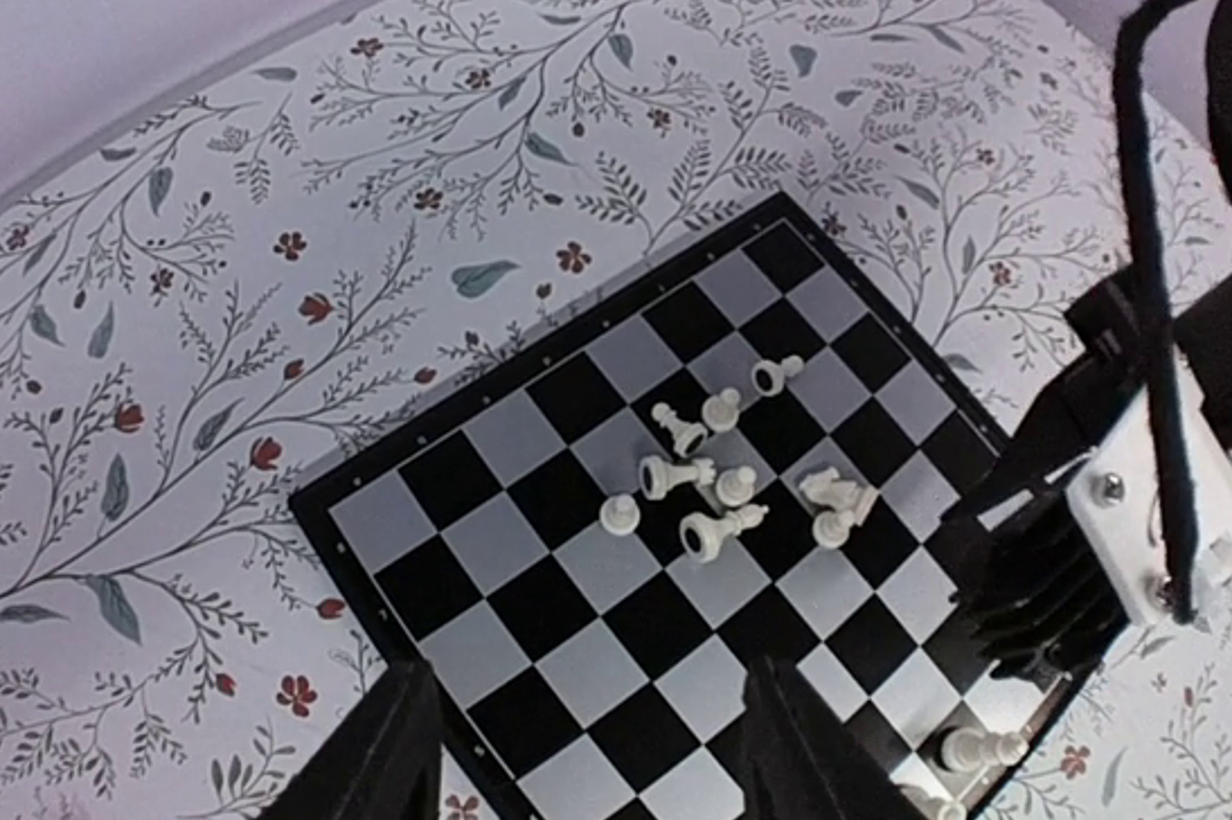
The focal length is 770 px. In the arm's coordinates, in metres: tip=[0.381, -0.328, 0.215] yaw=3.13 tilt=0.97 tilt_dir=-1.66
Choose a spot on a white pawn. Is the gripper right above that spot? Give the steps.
White pawn: pixel (969, 749)
Going straight down, the gripper lands at: (540, 704)
Error right in the image ≈ 0.169 m
Error up in the image ≈ -0.032 m
Image right, in the arm's axes = (cos(yaw), sin(yaw)) = (cos(3.13), sin(3.13)) = (-1.000, 0.012)
Image up, in the arm's axes = (-sin(yaw), cos(yaw)) = (-0.012, -1.000)
Move = error right * image right + error up * image up = 0.169 * (-1.000, 0.012) + (-0.032) * (-0.012, -1.000) = (-0.169, 0.034) m
Goal = tip + move = (0.381, -0.328) + (-0.169, 0.034) = (0.212, -0.294) m
Length of the move = sqrt((-0.169)^2 + 0.034^2) = 0.172 m
Lined up (within 0.02 m)? 0.172 >= 0.02, so no
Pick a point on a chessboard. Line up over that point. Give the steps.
Chessboard: pixel (588, 652)
Going straight down, the gripper lands at: (540, 704)
Error right in the image ≈ 0.018 m
Error up in the image ≈ 0.021 m
Image right, in the arm's axes = (cos(yaw), sin(yaw)) = (cos(3.13), sin(3.13)) = (-1.000, 0.012)
Image up, in the arm's axes = (-sin(yaw), cos(yaw)) = (-0.012, -1.000)
Move = error right * image right + error up * image up = 0.018 * (-1.000, 0.012) + 0.021 * (-0.012, -1.000) = (-0.018, -0.021) m
Goal = tip + move = (0.381, -0.328) + (-0.018, -0.021) = (0.363, -0.349) m
Length of the move = sqrt((-0.018)^2 + (-0.021)^2) = 0.028 m
Already lined up (within 0.02 m)? 0.028 >= 0.02, so no
